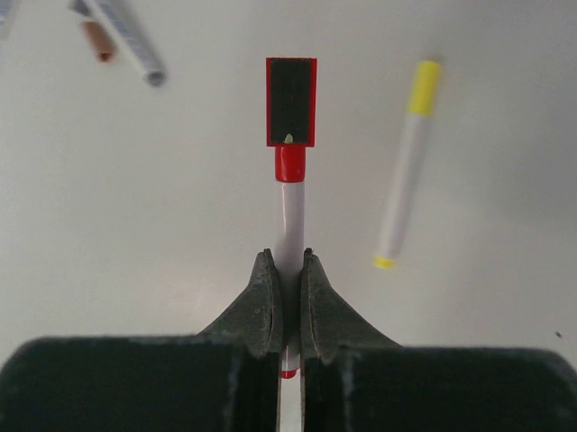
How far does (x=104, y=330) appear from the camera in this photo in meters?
0.32

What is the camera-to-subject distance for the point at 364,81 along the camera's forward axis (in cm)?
23.5

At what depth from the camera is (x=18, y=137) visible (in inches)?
13.29

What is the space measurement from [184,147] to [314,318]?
224mm

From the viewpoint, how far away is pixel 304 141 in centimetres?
11.0

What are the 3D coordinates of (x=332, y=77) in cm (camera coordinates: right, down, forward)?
(2.7, -8.6, 24.2)

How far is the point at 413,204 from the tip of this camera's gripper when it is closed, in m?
0.11

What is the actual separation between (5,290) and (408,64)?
38.4 cm

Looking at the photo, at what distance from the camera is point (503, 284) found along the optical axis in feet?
0.70

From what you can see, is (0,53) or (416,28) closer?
(416,28)

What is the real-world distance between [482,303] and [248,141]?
17.7 cm

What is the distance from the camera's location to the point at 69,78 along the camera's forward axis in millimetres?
315

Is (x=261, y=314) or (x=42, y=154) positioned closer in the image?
(x=261, y=314)

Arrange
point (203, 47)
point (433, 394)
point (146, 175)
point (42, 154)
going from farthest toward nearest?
point (42, 154), point (146, 175), point (203, 47), point (433, 394)

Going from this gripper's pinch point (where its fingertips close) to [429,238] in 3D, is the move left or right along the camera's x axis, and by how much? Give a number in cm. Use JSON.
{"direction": "right", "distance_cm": 8.1}

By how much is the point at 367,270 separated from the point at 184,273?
13.4cm

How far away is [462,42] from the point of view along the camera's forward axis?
216mm

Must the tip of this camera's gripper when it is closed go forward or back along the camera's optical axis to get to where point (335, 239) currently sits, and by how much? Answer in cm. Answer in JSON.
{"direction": "forward", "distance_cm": 9.7}

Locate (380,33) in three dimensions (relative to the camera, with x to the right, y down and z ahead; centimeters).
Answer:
(5.5, -10.9, 23.1)

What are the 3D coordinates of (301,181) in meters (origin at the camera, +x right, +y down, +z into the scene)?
(0.004, -0.010, 0.118)

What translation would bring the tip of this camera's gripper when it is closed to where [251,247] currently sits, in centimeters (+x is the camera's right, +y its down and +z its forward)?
(-2.7, 0.4, 11.8)

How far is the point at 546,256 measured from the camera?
0.21 meters

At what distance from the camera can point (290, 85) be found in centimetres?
10.7

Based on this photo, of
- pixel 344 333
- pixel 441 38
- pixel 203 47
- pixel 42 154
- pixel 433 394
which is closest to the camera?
pixel 433 394

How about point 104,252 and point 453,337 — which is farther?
point 104,252

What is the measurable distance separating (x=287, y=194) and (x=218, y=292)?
17.9 centimetres

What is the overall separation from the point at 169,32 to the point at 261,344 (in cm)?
27.4
